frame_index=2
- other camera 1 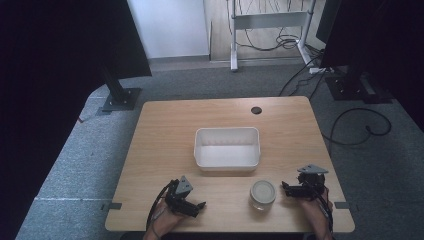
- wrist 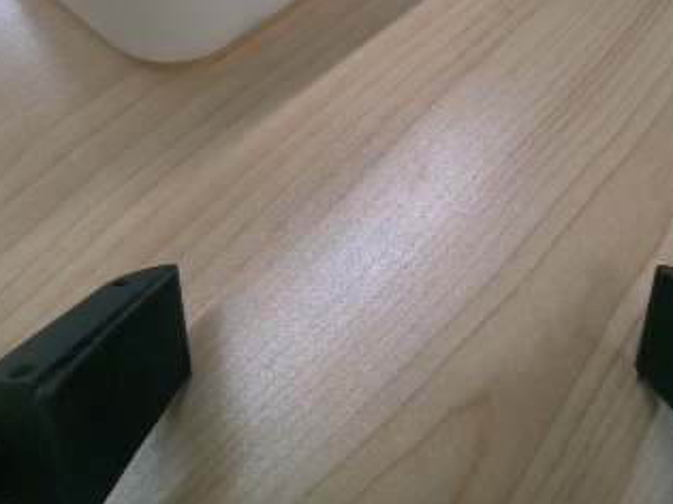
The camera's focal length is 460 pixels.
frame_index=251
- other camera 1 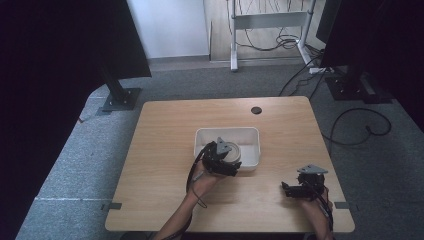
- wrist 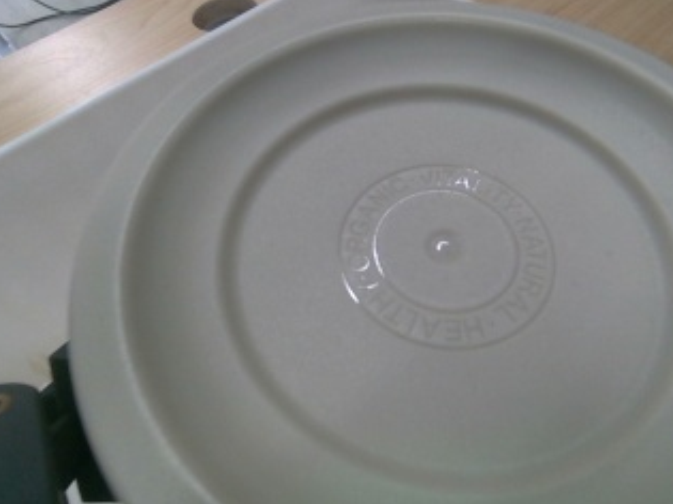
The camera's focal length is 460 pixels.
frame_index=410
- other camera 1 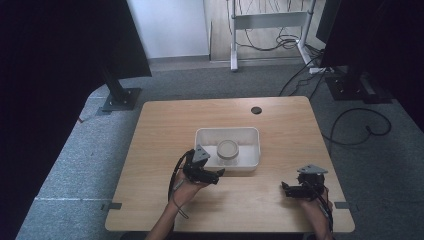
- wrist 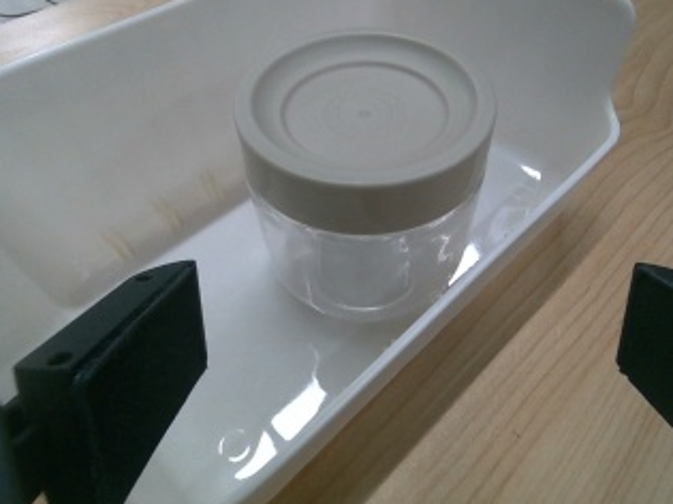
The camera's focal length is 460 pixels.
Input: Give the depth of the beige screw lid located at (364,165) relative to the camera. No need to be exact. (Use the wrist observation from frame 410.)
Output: 13 cm
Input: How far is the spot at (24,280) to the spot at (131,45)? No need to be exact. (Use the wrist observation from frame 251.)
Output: 24 cm
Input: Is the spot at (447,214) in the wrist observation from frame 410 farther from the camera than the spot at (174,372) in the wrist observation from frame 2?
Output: Yep
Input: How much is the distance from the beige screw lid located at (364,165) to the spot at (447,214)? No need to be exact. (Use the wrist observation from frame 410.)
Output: 3 cm
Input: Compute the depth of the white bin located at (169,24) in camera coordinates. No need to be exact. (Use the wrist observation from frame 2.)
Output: 12 cm
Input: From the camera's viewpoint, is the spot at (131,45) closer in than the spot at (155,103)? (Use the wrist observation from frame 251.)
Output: Nope
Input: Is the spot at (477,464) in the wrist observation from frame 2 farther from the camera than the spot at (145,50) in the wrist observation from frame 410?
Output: Nope
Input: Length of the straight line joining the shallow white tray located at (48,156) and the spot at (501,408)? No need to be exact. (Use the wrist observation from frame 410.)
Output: 19 cm
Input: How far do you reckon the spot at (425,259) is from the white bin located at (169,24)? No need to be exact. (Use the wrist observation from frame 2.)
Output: 8 cm
